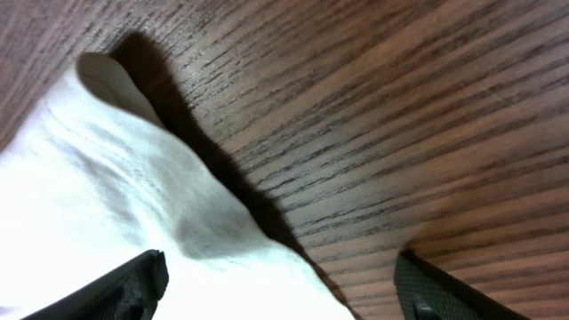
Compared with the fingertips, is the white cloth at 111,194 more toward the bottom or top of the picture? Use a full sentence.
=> The white cloth at 111,194 is closer to the top edge than the fingertips.
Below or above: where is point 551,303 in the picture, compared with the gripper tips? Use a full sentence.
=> In the picture, point 551,303 is below the gripper tips.
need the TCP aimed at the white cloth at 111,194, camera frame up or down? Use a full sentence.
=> Per the wrist feed, pointing the jaws at the white cloth at 111,194 needs a move up.
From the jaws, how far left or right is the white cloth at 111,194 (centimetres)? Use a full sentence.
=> Lining my fingers up with the white cloth at 111,194 takes a sideways move of 6 centimeters to the left.
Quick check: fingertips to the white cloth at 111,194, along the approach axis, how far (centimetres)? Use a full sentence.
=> Along the gripper's pointing direction, the white cloth at 111,194 lies ahead of the fingertips by 1 centimeter.
